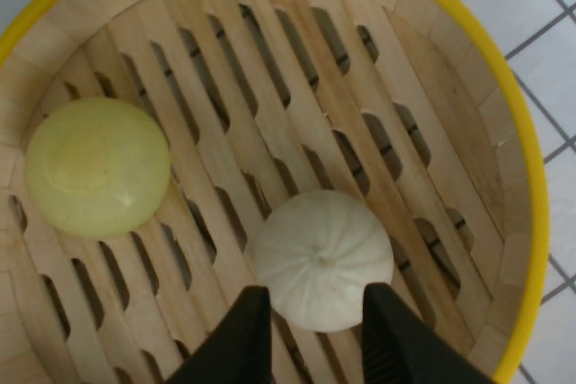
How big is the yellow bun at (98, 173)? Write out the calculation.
Actual span ≈ 5.5 cm
Opposite edges: (84, 99), (111, 236)
Span in pixels = √((111 − 84)² + (236 − 99)²) = 140 px
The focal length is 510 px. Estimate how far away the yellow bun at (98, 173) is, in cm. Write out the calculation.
Depth = focal length × actual span / span in pixels = 510 × 5.5 / 140 = 20.0 cm
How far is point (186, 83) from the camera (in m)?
0.231
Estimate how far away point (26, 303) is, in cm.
21.9
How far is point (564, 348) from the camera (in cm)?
23.1
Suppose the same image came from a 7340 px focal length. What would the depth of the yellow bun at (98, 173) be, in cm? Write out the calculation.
Depth = focal length × actual span / span in pixels = 7340 × 5.5 / 140 = 288.4 cm
